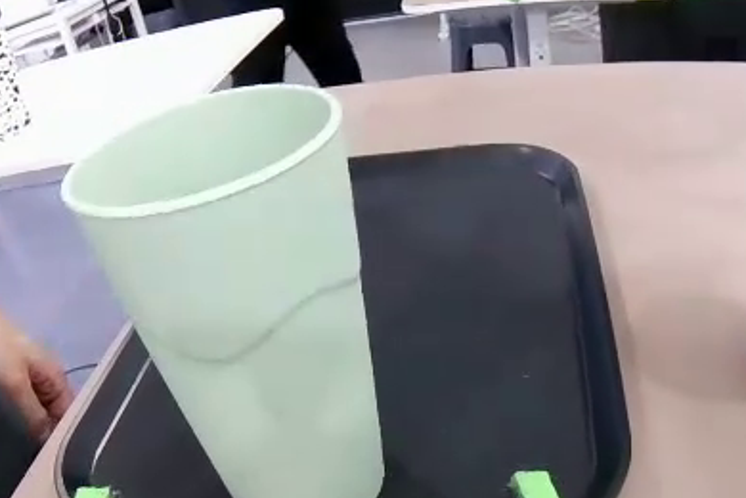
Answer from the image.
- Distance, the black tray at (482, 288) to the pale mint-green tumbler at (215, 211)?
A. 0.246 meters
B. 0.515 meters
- A
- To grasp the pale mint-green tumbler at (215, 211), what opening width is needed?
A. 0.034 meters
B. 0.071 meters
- B
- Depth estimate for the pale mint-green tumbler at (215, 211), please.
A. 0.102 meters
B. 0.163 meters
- B
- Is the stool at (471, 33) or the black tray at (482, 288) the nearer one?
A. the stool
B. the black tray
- B
